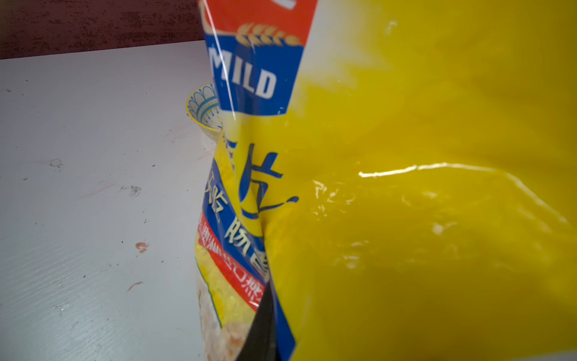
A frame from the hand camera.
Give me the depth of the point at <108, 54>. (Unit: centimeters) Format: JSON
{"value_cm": 44.2}

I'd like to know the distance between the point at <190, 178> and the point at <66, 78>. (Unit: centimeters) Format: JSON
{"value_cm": 33.7}

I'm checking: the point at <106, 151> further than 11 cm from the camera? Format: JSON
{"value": true}

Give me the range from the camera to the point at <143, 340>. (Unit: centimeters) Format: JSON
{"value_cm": 16.2}

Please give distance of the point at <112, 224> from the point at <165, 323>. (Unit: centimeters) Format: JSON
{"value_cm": 11.7}

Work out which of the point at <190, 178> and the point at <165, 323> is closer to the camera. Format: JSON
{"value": "point at <165, 323>"}

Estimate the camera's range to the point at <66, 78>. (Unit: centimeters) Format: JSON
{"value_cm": 36.6}

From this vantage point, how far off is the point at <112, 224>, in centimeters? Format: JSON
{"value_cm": 21.5}

